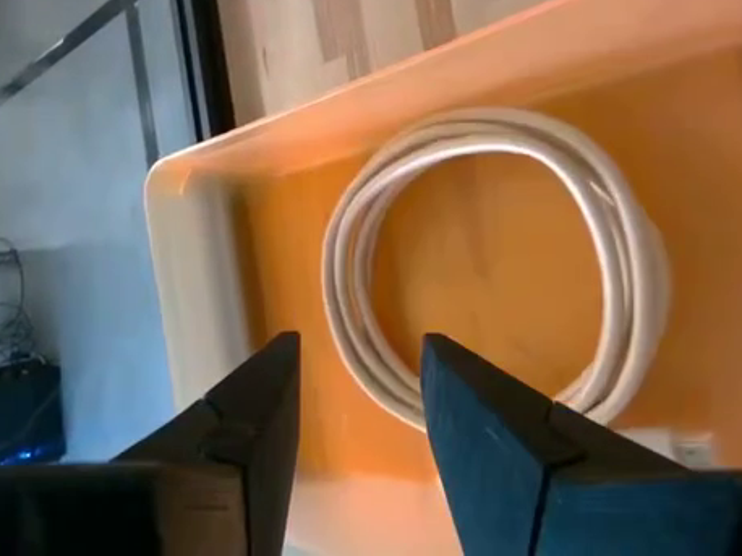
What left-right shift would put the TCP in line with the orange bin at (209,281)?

2.8 inches to the left

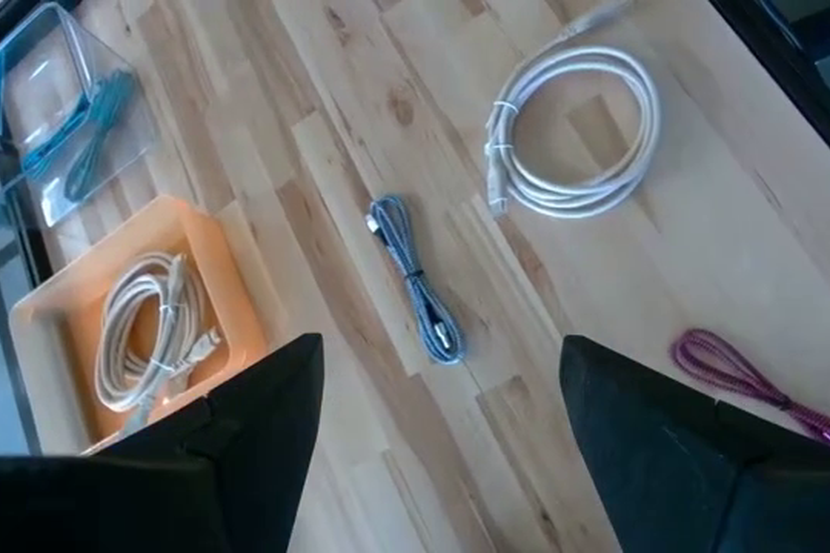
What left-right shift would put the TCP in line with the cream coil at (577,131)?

5.4 inches to the right

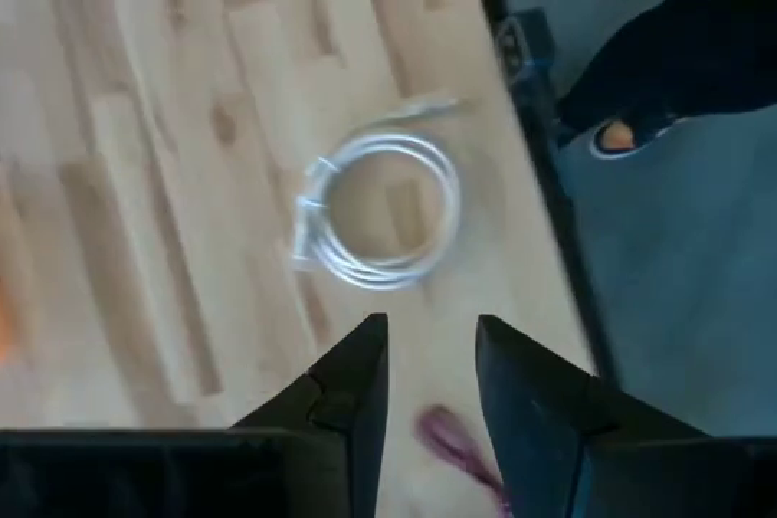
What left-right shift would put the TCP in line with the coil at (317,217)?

2.8 inches to the left

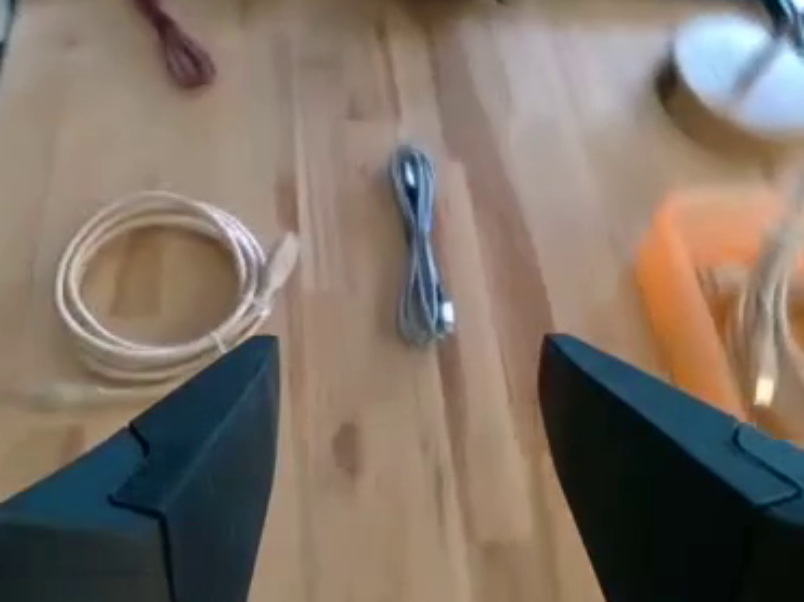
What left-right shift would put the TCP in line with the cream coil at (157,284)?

5.6 inches to the left

